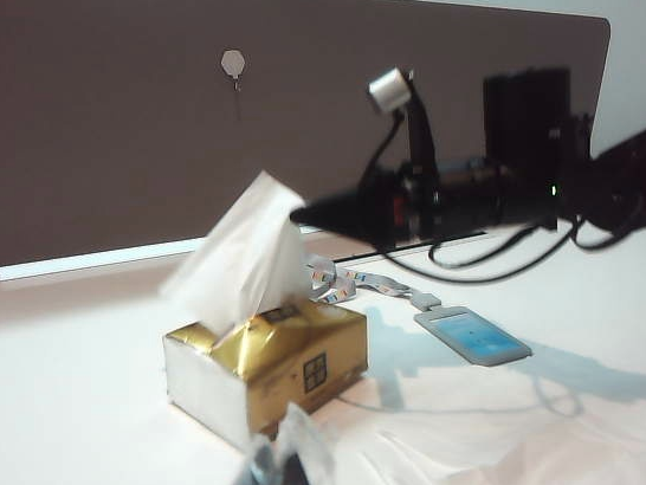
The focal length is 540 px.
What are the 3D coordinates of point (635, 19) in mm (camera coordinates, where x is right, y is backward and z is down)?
(642, -1109, -457)

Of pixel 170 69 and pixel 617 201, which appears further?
pixel 170 69

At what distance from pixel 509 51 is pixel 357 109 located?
0.320 metres

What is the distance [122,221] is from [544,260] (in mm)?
571

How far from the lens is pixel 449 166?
0.393m

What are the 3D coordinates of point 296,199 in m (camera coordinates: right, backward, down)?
(-0.020, -0.414, -0.033)

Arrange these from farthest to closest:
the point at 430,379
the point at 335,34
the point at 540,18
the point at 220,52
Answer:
the point at 540,18
the point at 335,34
the point at 220,52
the point at 430,379

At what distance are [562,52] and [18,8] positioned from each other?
88.0 cm

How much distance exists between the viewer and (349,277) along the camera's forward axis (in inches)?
25.95

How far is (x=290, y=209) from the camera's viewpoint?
0.405 m

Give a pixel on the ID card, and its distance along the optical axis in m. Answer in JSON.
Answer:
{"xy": [475, 335], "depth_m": 0.532}

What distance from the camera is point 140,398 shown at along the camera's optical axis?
1.415 ft

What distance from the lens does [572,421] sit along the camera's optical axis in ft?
1.332

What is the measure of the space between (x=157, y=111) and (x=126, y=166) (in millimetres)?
78

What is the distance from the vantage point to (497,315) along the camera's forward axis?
587 millimetres

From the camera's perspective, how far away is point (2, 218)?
2.024 feet

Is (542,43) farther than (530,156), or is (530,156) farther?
(542,43)

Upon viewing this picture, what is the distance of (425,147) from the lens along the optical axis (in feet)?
1.276
